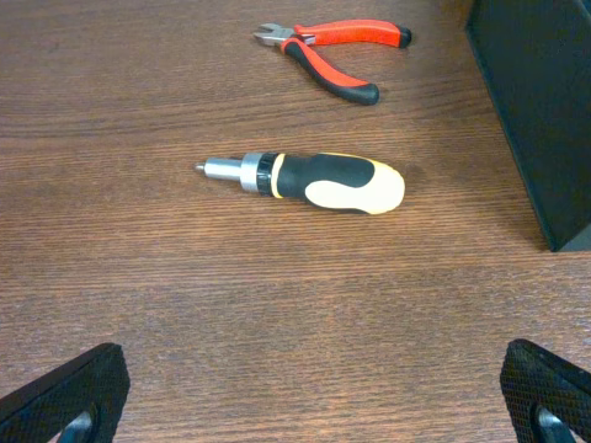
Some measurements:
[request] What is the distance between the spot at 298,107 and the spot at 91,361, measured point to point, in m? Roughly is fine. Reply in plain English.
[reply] A straight line from the spot at 298,107 to the spot at 91,361 would be 0.21 meters long.
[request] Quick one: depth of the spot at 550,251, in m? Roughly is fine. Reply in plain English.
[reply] Seen from the camera, the spot at 550,251 lies at a depth of 0.20 meters.
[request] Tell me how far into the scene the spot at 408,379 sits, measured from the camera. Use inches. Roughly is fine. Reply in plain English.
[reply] In this image, the depth of the spot at 408,379 is roughly 7 inches.
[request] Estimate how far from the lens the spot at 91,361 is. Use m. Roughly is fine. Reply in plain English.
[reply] Measured from the camera, the spot at 91,361 is 0.08 meters away.
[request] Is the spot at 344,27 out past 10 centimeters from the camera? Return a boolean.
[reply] true
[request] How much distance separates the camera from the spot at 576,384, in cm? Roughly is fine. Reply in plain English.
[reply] The z-distance from the camera to the spot at 576,384 is 7 centimeters.
